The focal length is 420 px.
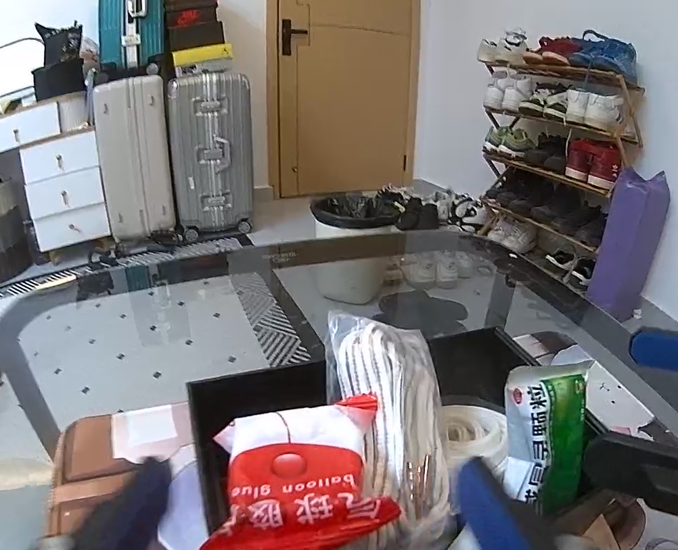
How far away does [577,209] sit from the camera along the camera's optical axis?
4.746 feet

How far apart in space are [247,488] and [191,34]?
1.901 metres

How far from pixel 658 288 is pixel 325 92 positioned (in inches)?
75.73

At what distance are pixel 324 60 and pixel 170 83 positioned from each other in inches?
38.25

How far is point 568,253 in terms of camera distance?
152.5 cm

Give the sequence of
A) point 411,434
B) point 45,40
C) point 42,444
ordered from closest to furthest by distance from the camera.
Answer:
point 411,434 < point 42,444 < point 45,40

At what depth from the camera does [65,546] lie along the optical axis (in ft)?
0.176

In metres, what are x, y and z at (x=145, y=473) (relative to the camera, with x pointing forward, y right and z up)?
(0.082, -0.046, -0.046)

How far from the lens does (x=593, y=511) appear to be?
13.7 centimetres

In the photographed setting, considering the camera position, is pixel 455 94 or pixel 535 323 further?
pixel 455 94

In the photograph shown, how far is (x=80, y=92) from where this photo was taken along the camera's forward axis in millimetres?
1358

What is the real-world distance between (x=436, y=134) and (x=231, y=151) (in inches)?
51.65

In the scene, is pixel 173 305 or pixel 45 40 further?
pixel 45 40

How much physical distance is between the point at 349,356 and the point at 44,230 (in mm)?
1830

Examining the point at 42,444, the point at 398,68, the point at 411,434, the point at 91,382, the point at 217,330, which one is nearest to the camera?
the point at 411,434

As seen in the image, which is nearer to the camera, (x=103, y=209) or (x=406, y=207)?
(x=103, y=209)

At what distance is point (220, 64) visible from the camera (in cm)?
161.4

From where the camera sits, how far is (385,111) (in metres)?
2.428

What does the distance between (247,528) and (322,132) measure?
7.914ft

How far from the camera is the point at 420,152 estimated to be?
257.7 centimetres

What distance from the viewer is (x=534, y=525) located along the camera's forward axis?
69 mm

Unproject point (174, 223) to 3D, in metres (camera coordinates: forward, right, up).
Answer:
(1.734, -0.719, 0.248)

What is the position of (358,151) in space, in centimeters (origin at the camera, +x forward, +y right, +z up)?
(247.3, 12.6, 76.4)
